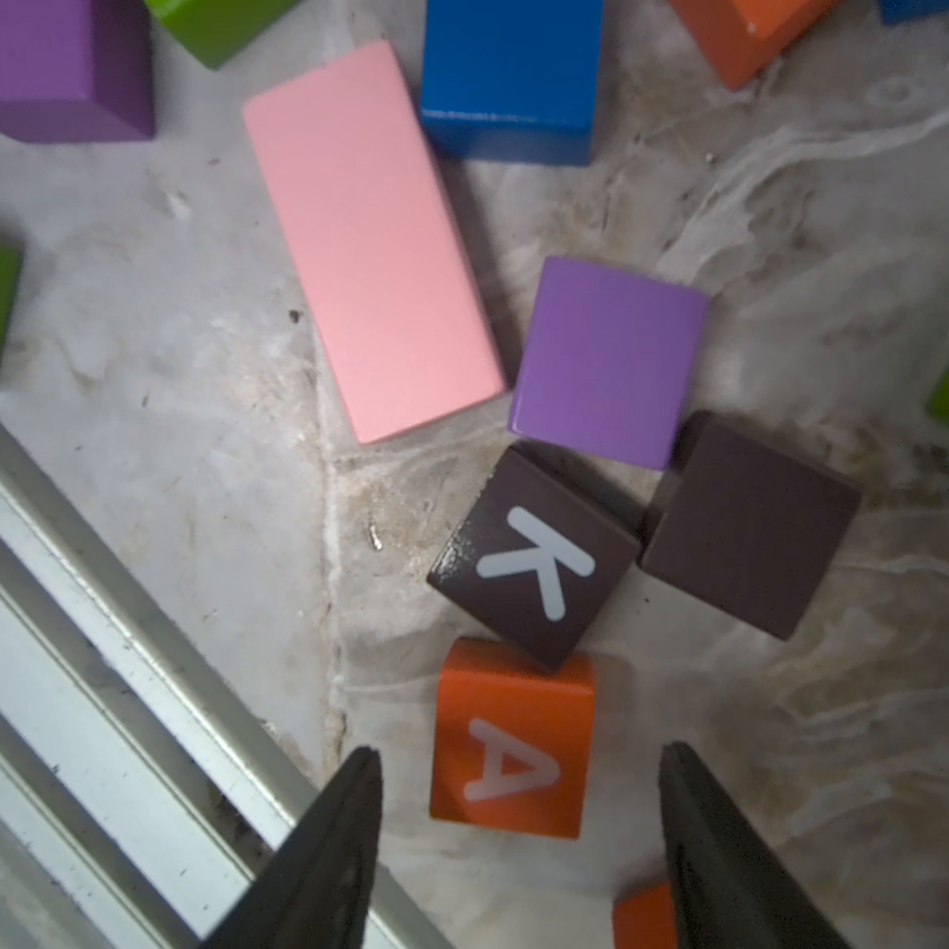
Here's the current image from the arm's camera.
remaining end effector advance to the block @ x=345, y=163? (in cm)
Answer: 4.1 cm along the approach axis.
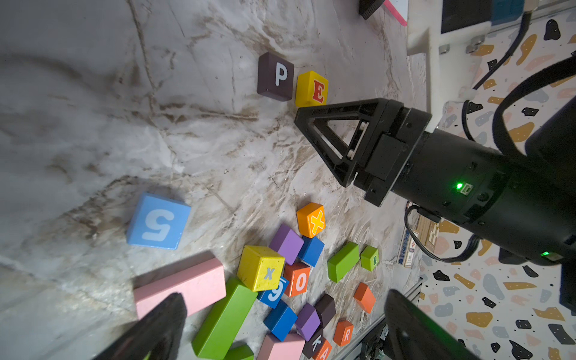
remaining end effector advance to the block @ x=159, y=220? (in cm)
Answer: 4.7 cm along the approach axis.
